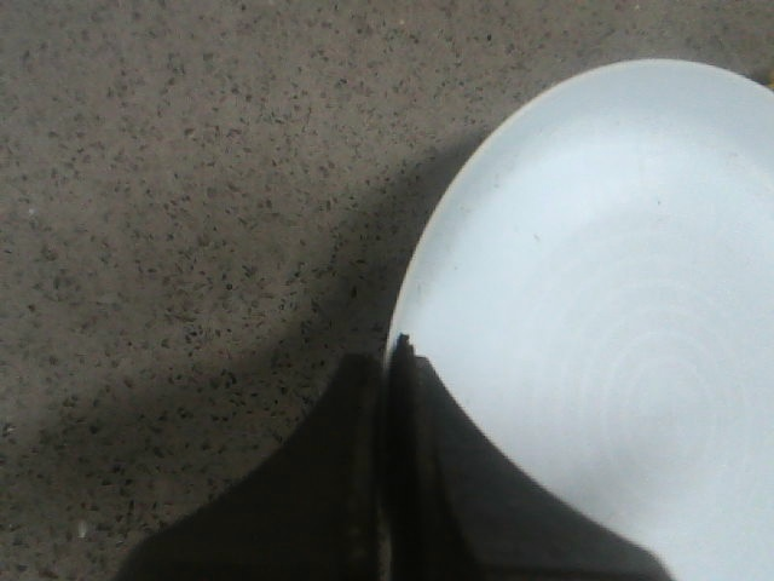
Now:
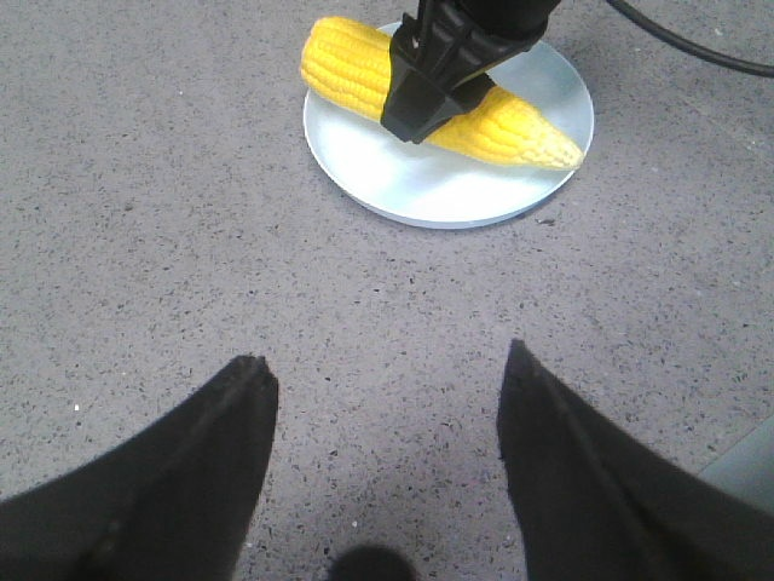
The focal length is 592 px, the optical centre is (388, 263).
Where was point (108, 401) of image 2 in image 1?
out of view
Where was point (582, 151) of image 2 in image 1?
out of view
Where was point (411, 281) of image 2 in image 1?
out of view
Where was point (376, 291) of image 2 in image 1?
out of view
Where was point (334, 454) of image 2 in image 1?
out of view
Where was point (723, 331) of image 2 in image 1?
out of view
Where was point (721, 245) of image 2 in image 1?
out of view
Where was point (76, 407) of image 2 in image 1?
out of view
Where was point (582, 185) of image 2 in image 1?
out of view
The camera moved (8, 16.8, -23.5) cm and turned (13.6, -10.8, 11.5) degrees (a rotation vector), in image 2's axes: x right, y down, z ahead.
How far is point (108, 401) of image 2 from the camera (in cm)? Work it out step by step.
Same point in image 1: out of view, so can't triangulate
Depth ≈ 30.1 cm
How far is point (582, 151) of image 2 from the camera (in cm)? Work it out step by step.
Same point in image 1: out of view, so can't triangulate
Depth ≈ 34.5 cm
